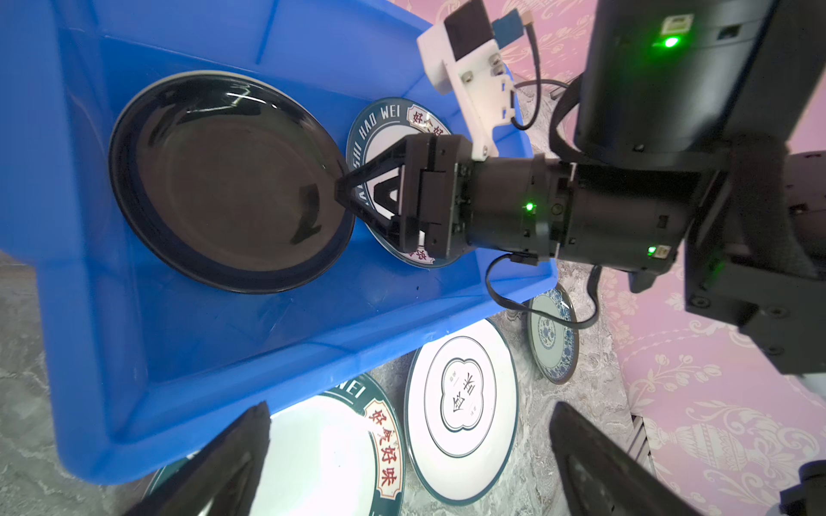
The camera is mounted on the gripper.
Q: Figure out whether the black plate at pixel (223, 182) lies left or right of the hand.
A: Left.
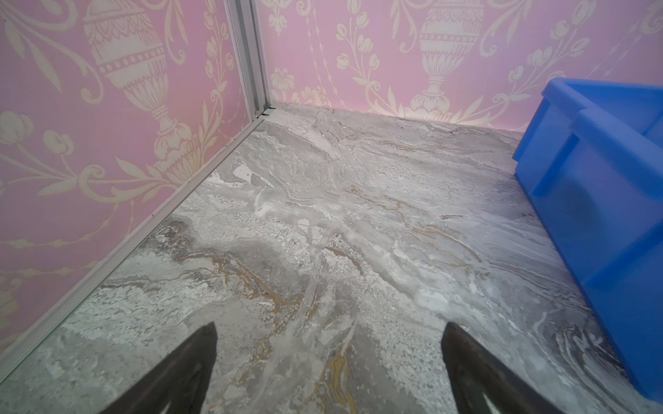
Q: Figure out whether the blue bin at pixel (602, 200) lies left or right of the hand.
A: Right.
